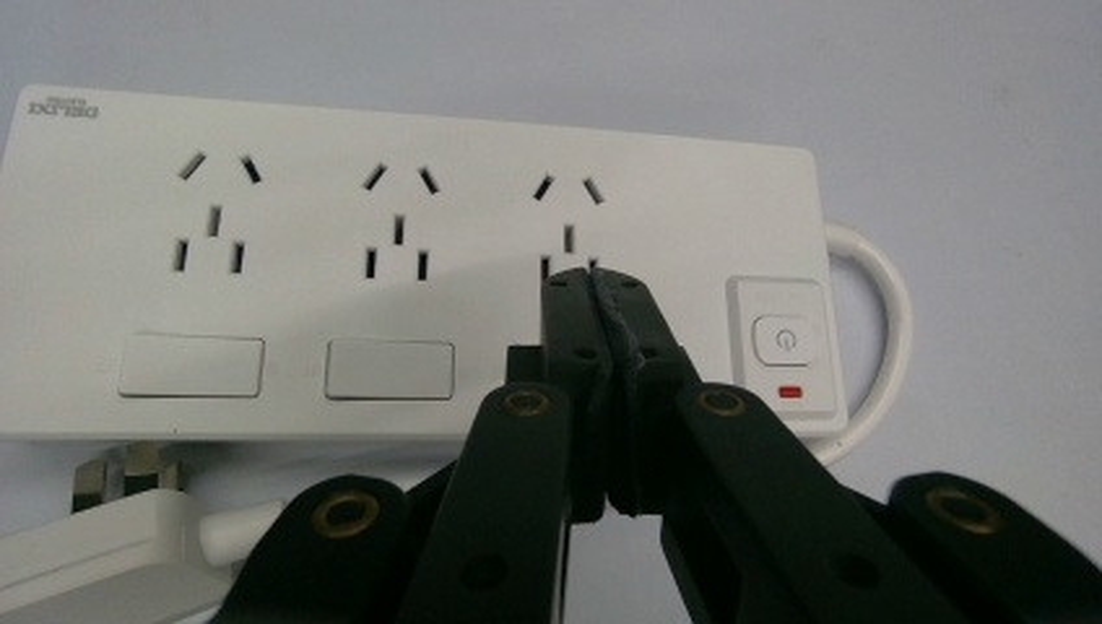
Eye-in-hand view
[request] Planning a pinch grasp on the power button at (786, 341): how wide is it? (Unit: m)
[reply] roughly 0.013m
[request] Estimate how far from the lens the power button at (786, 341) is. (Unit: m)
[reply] roughly 0.151m
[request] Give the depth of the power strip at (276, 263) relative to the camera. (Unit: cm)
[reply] roughly 13.6cm
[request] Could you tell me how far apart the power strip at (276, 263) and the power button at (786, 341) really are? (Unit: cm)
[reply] roughly 13.1cm
